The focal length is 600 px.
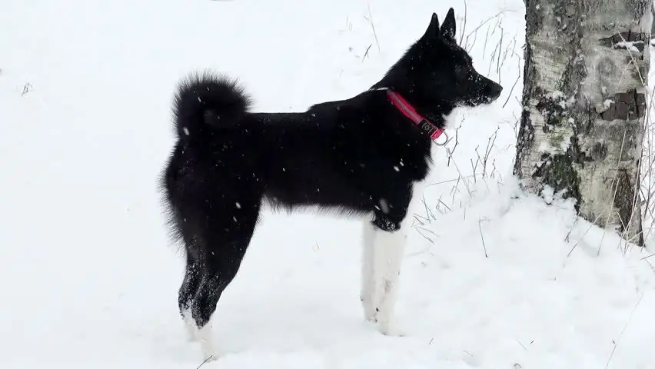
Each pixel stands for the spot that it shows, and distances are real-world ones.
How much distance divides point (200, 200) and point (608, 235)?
2051mm

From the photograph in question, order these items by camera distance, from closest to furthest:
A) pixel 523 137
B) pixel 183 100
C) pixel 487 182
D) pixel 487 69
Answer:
1. pixel 183 100
2. pixel 523 137
3. pixel 487 182
4. pixel 487 69

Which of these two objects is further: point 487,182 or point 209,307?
point 487,182

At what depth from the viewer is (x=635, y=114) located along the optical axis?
297 centimetres

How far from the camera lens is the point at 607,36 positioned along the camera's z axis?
9.42 feet

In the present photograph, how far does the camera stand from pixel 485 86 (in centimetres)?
303

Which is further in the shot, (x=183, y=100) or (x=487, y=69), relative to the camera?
(x=487, y=69)

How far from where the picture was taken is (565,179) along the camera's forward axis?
313cm

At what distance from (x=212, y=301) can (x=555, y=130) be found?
1928 millimetres

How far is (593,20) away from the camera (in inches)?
113

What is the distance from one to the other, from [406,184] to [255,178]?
0.72m

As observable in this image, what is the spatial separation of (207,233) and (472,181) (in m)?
2.15

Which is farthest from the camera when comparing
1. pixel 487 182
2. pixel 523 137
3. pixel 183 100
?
pixel 487 182

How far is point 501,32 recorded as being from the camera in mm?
6160

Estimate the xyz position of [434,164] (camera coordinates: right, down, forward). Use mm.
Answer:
(531, -101, 2949)

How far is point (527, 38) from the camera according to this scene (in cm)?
316

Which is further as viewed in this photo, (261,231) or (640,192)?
(261,231)

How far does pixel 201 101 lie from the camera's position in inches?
105

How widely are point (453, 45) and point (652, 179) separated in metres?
2.06

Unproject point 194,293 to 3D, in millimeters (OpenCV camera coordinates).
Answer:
(-639, 521, 2855)

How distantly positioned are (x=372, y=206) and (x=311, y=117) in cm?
53

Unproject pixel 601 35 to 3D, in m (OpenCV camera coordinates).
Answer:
(1.32, -0.72, 2.88)

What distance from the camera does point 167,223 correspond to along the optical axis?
2871 mm
